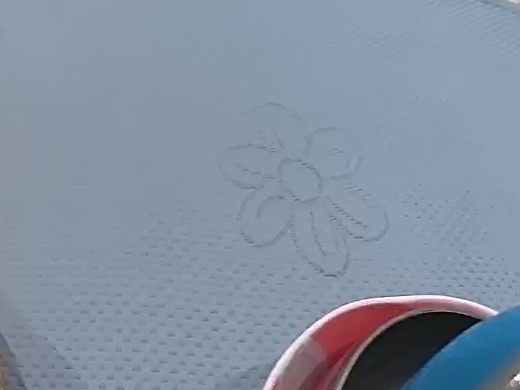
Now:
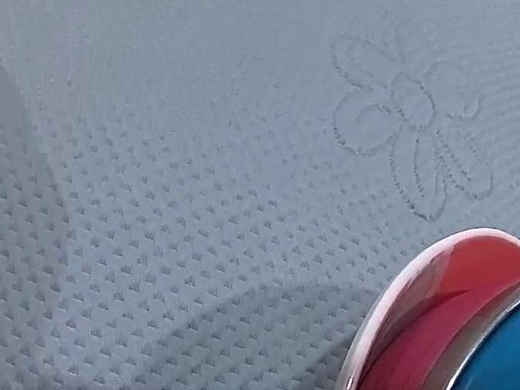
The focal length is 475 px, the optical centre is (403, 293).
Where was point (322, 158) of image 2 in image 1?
[239, 262]
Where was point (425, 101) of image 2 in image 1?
[310, 174]
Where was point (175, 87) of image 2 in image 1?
[114, 251]
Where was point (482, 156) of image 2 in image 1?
[372, 200]
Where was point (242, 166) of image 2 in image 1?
[182, 293]
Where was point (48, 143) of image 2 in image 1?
[43, 327]
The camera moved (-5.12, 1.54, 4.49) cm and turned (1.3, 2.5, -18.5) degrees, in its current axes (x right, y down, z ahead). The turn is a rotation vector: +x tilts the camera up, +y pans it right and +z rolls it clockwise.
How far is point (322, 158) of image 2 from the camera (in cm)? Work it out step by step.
In image 1: (239, 262)
Lens distortion: too large to triangulate
Estimated depth: about 17.8 cm
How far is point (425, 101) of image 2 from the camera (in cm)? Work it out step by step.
In image 1: (310, 174)
Lens distortion: too large to triangulate
Estimated depth: about 21.3 cm
